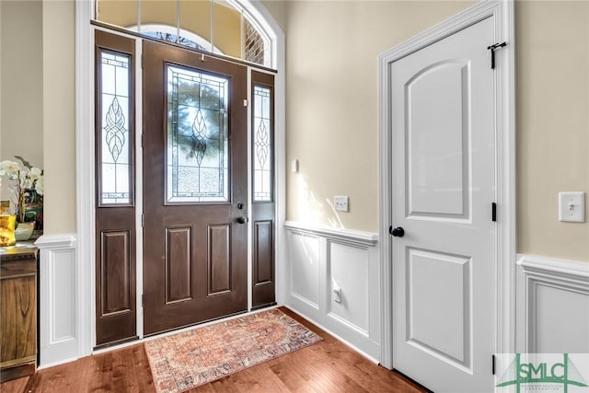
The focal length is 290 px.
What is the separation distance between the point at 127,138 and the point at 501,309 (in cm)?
259

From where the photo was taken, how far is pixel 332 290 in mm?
2416

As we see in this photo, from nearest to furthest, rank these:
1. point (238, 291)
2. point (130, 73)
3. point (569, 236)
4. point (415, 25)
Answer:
point (569, 236)
point (415, 25)
point (130, 73)
point (238, 291)

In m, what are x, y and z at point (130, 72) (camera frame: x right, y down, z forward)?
(-1.25, -0.95, 2.25)

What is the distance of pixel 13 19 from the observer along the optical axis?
227 cm

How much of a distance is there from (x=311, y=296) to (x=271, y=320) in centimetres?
42

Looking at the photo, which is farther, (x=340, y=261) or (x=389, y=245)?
(x=340, y=261)

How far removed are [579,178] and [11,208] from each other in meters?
3.49

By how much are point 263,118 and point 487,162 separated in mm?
1996

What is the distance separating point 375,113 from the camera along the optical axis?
2016 millimetres

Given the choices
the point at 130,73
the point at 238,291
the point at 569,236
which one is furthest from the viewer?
the point at 238,291

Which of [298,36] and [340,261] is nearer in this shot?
[340,261]

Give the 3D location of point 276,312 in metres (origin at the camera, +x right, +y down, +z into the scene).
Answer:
(-0.17, 1.11, 2.81)

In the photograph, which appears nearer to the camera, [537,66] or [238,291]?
[537,66]

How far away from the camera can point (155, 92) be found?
2.34m

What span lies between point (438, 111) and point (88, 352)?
2.79 meters

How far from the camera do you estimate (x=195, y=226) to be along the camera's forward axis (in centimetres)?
252

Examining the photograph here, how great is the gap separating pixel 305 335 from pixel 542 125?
6.71ft

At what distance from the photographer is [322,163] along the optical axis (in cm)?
250

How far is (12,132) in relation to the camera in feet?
7.42

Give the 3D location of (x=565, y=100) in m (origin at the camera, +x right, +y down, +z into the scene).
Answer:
(1.10, -0.39, 1.20)

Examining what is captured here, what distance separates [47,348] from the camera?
197 cm

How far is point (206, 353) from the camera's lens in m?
2.12
